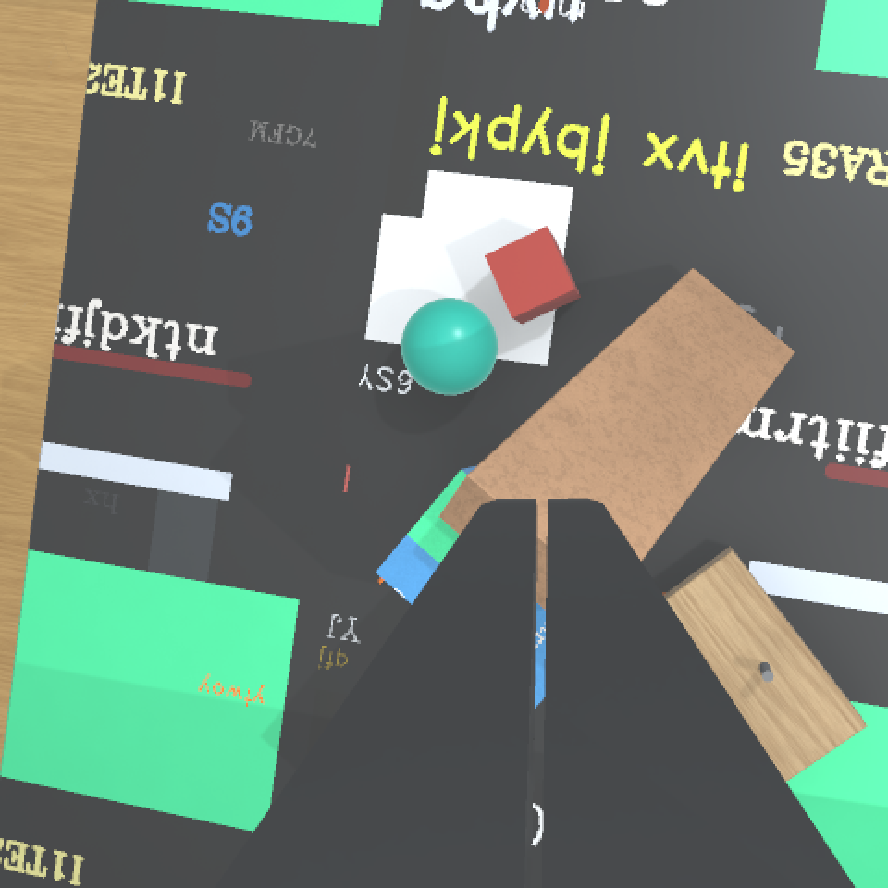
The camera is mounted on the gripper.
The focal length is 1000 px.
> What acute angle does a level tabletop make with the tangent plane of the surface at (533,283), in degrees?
About 0 degrees.
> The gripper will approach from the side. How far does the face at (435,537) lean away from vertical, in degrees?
About 90 degrees.
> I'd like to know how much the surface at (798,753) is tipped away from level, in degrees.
About 0 degrees.
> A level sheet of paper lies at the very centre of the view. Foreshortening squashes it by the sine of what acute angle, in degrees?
About 77 degrees.
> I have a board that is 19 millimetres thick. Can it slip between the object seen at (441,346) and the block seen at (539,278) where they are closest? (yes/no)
No.
